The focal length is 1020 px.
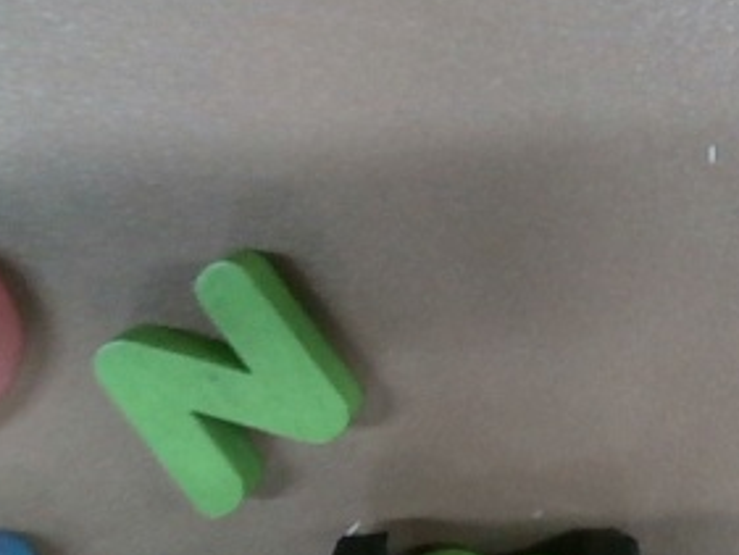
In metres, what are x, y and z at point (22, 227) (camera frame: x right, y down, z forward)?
(-0.053, -0.008, 0.169)

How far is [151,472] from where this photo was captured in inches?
6.79

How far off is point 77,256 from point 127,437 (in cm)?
3.0

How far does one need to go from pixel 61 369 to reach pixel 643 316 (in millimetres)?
92

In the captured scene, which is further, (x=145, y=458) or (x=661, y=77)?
(x=145, y=458)

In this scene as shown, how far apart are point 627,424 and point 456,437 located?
0.027 meters

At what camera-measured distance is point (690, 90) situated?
0.464ft

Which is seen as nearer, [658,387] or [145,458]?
[658,387]

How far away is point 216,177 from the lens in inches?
6.32

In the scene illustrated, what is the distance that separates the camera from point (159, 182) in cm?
16.3

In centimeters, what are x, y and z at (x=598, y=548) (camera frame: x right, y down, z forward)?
(3.4, 4.0, 15.0)

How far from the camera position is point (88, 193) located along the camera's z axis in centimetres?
16.6

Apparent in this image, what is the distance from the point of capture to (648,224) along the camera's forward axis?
0.481 feet

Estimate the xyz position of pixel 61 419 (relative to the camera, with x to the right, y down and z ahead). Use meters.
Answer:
(-0.048, 0.022, 0.174)

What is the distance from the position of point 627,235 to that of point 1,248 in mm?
97

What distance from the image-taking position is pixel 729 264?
145 millimetres

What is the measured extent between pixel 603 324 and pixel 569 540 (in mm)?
35

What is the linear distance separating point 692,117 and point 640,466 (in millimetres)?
54

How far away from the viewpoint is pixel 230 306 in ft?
0.511

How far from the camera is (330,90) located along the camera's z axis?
15.4 cm
